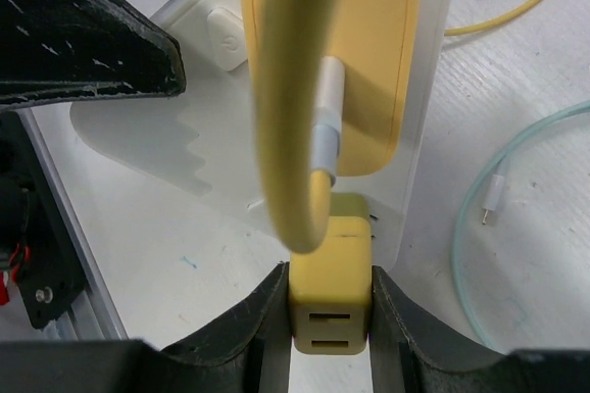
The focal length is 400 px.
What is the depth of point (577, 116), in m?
0.163
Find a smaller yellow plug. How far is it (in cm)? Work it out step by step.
Position in the image: (330, 289)
Edge pixels: (290, 274), (371, 274)
Apparent span = 371 - 290 = 81 px
Actual span ~ 2.4 cm
Distance = focal length * actual span / apparent span = 400 * 2.4 / 81 = 11.9 cm
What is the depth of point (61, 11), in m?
0.079
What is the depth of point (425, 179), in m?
0.191
